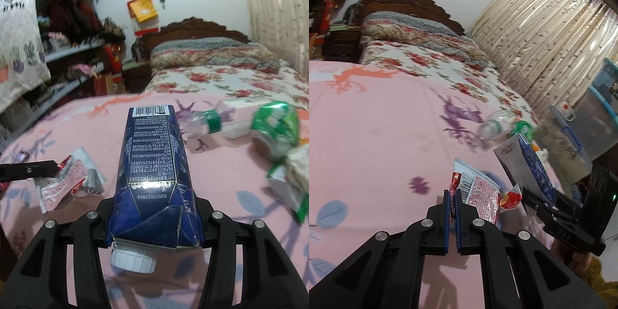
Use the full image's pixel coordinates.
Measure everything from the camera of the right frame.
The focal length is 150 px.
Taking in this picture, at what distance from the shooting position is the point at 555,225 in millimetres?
128

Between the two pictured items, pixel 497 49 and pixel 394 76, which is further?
pixel 497 49

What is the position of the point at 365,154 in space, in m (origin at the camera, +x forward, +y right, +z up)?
(0.158, -0.126, 0.001)

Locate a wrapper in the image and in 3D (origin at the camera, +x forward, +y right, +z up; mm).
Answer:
(479,190), at (147, 17, -37)

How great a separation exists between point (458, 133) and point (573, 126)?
77.2 cm

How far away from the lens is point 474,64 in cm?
134.9

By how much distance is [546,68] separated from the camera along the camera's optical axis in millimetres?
1187

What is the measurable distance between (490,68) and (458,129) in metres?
1.61

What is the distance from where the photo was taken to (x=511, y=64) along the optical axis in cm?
150.2

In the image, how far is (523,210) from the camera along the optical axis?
0.27 meters

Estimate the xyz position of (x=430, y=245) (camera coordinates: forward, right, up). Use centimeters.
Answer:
(6.2, -1.6, -4.6)

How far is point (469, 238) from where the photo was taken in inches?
2.80

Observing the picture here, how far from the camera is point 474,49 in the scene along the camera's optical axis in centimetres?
135.8

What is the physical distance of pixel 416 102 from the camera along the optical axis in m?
0.30

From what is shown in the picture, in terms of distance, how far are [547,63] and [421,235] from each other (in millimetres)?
1772

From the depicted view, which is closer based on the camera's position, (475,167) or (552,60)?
(475,167)

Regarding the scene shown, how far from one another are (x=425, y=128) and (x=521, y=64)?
1716mm

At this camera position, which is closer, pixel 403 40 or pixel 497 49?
pixel 403 40
